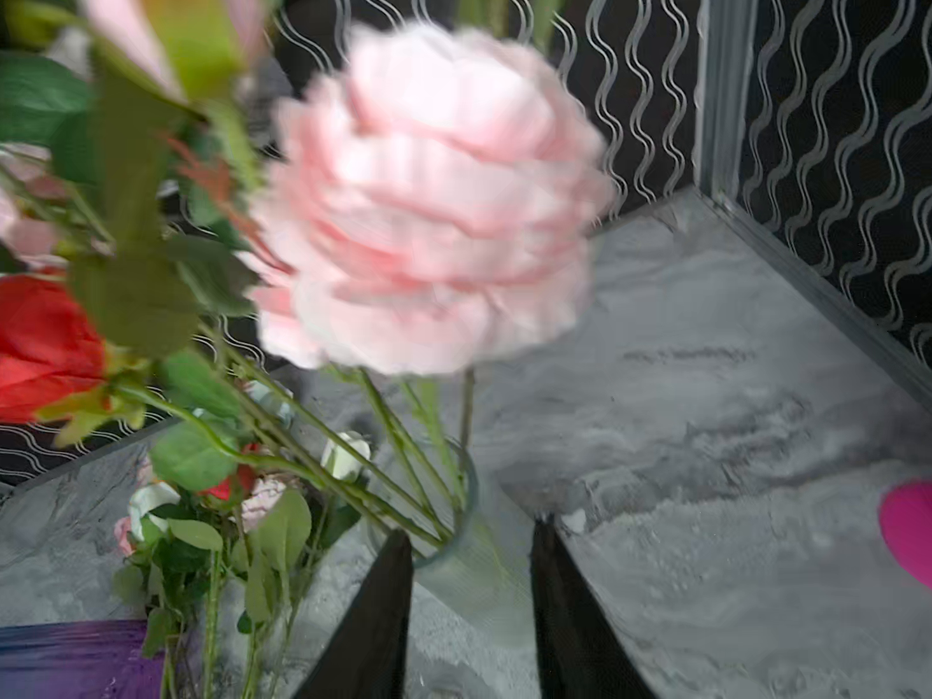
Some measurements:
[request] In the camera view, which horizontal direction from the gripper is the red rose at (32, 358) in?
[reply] Left
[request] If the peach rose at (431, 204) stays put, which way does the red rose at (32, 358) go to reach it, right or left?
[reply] Right
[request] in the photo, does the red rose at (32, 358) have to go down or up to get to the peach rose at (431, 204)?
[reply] Up
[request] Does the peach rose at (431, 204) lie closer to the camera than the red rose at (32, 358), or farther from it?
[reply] Closer
